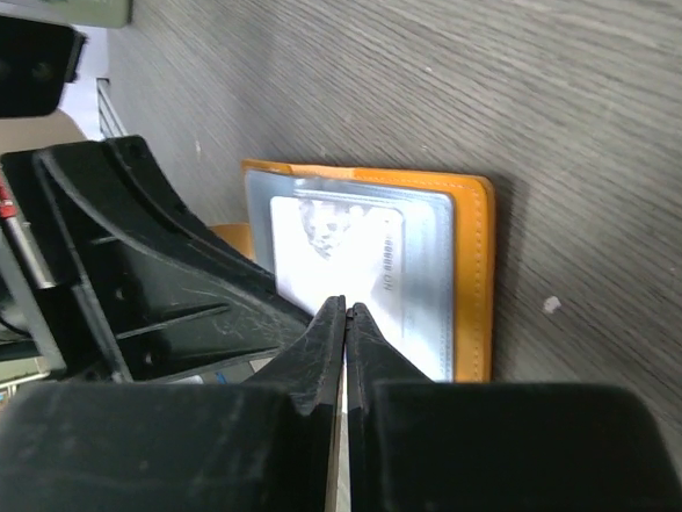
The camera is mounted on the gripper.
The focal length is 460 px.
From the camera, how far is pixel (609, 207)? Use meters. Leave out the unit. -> 0.100
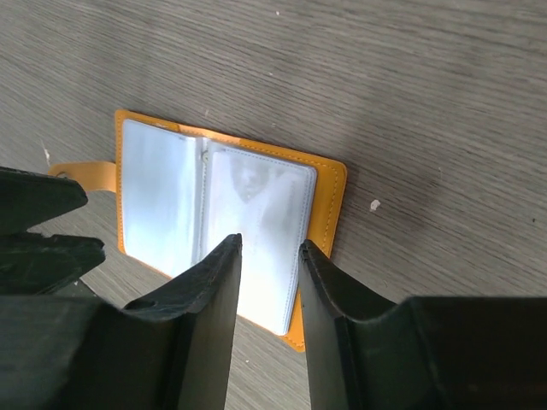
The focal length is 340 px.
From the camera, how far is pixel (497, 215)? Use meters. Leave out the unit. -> 0.123
